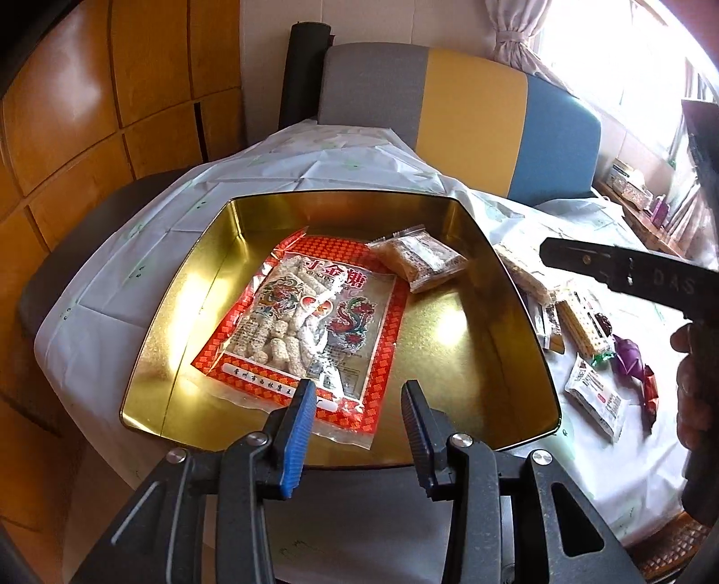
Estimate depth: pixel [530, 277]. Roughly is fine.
The camera is 24 cm from pixel [530, 277].
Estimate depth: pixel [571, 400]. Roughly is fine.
The camera is 19 cm from pixel [571, 400].
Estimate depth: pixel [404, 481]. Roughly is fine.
The camera is 15 cm from pixel [404, 481].
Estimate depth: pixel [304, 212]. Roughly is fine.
The camera is 31 cm from pixel [304, 212].
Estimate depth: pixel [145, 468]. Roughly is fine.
The camera is 14 cm from pixel [145, 468].
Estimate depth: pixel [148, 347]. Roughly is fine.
The camera is 15 cm from pixel [148, 347].
